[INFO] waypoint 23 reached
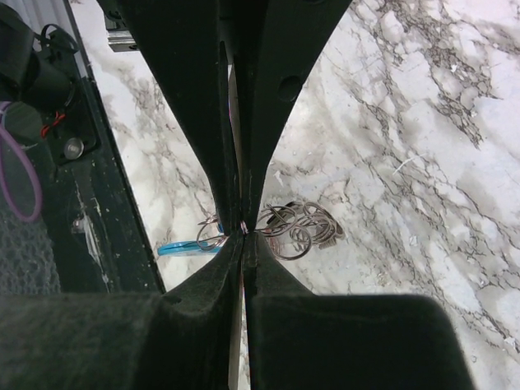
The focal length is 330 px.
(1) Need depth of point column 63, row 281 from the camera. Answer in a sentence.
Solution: Seen from the camera, point column 63, row 281 lies at a depth of 409 mm.
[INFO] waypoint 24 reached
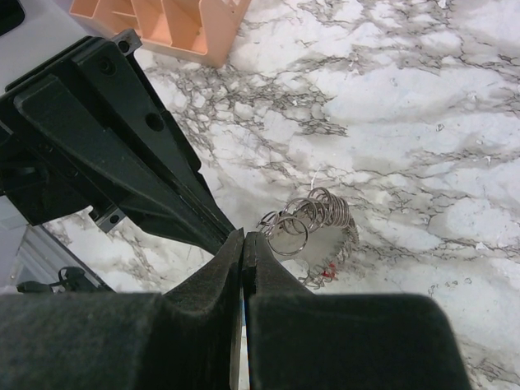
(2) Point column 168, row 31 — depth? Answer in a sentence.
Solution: From the viewpoint of this photo, point column 168, row 31 is 563 mm away.
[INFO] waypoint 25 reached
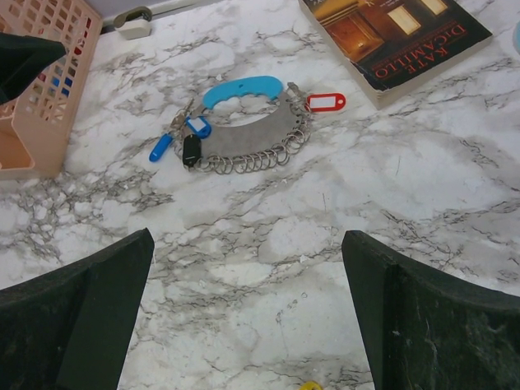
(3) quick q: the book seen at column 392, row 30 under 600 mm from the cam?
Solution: yep
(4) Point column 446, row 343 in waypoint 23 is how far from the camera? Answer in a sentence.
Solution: The distance from the camera to point column 446, row 343 in waypoint 23 comes out to 31 mm.
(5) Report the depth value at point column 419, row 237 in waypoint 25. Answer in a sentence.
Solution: Relative to the camera, point column 419, row 237 in waypoint 25 sits at a depth of 306 mm.
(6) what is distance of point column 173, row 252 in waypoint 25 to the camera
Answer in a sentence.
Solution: Point column 173, row 252 in waypoint 25 has a depth from the camera of 404 mm.
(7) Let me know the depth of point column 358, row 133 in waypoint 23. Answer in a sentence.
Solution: From the lens, point column 358, row 133 in waypoint 23 is about 358 mm away.
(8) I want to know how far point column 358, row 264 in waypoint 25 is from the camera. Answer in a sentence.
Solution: Relative to the camera, point column 358, row 264 in waypoint 25 sits at a depth of 130 mm.
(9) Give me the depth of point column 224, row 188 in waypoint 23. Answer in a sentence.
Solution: Looking through the camera, point column 224, row 188 in waypoint 23 is about 126 mm away.
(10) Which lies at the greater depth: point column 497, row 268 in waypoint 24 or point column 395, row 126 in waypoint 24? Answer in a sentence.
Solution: Between point column 497, row 268 in waypoint 24 and point column 395, row 126 in waypoint 24, the one lying at greater depth is point column 395, row 126 in waypoint 24.
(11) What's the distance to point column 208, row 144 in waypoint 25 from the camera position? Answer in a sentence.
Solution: The distance from the camera to point column 208, row 144 in waypoint 25 comes out to 429 mm.
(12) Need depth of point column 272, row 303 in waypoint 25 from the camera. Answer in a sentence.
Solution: The camera is separated from point column 272, row 303 in waypoint 25 by 340 mm.
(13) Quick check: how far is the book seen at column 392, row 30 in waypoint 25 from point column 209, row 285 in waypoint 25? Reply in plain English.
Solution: Straight-line distance, the book seen at column 392, row 30 in waypoint 25 to point column 209, row 285 in waypoint 25: 355 mm.
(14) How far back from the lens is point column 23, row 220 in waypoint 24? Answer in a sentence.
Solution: Point column 23, row 220 in waypoint 24 appears at a camera distance of 268 mm.
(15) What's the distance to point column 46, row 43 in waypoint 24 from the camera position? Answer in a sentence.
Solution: The estimated depth of point column 46, row 43 in waypoint 24 from the camera is 150 mm.
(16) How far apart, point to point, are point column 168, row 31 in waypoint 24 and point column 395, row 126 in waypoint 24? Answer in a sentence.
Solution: A straight line from point column 168, row 31 in waypoint 24 to point column 395, row 126 in waypoint 24 would be 421 mm long.
